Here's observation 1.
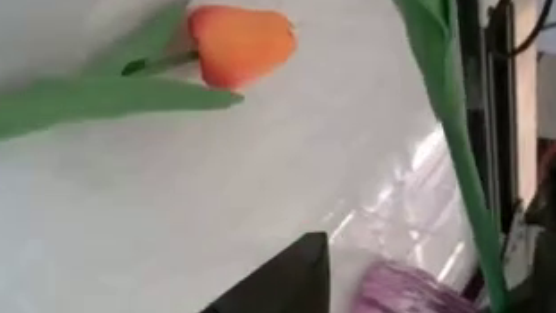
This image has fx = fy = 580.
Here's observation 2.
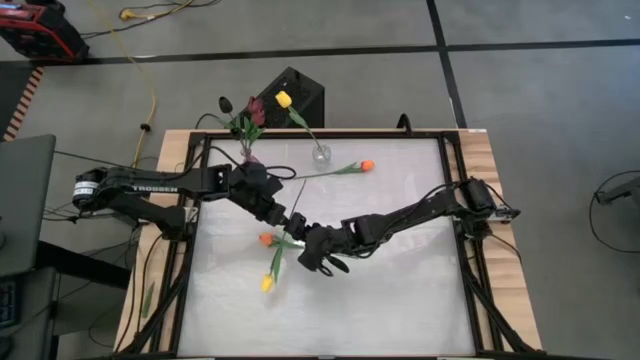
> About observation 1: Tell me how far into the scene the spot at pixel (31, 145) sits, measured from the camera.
It's roughly 22.0cm from the lens.
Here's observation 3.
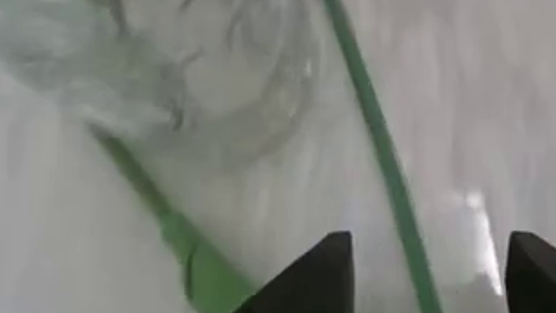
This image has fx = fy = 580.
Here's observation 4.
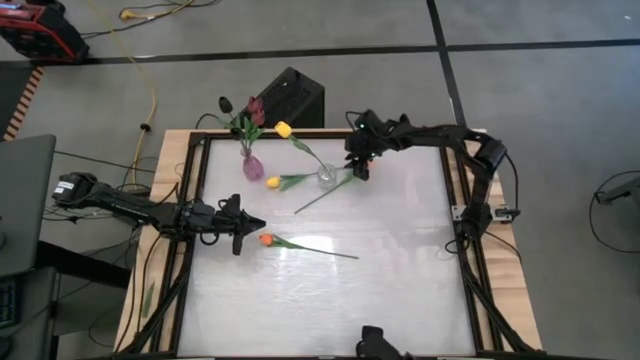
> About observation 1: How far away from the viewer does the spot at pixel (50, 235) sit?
Close to 23.2cm.
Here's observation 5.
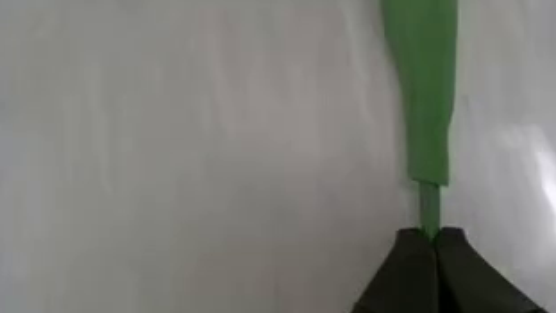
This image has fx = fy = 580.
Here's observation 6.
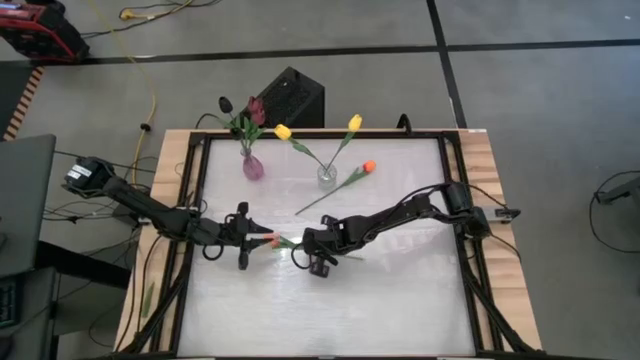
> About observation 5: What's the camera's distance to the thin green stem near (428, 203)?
That's 10.6cm.
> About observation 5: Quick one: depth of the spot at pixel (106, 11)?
12.4cm or so.
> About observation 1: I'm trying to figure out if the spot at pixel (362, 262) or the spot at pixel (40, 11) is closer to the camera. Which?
The spot at pixel (40, 11) is nearer the lens.
